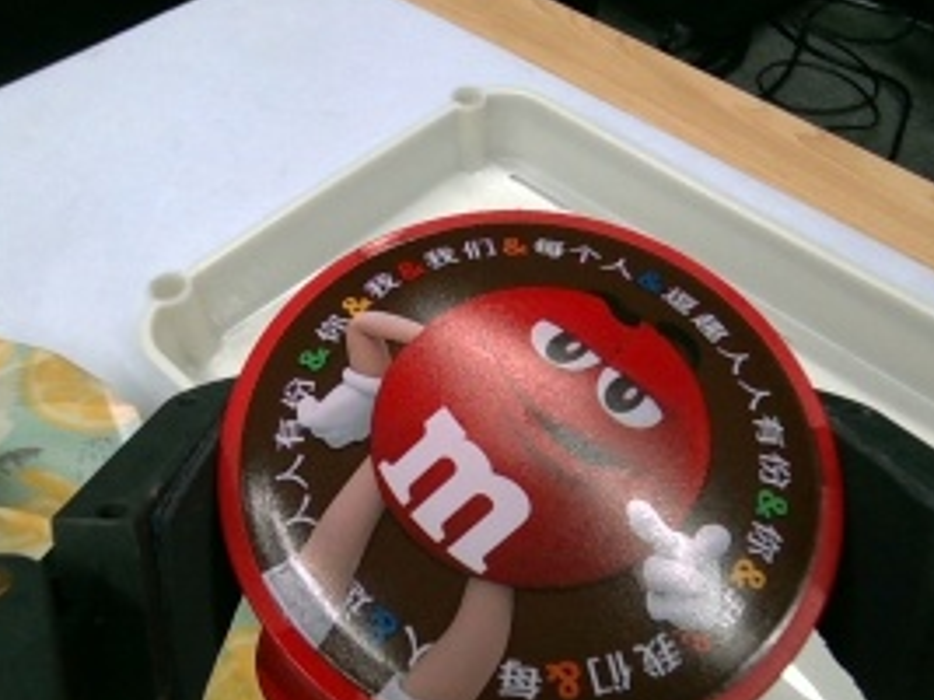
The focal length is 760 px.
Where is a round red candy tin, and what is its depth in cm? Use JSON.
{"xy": [529, 484], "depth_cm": 8.4}
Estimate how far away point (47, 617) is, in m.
0.063
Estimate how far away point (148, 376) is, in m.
0.306
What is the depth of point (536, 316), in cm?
9.6
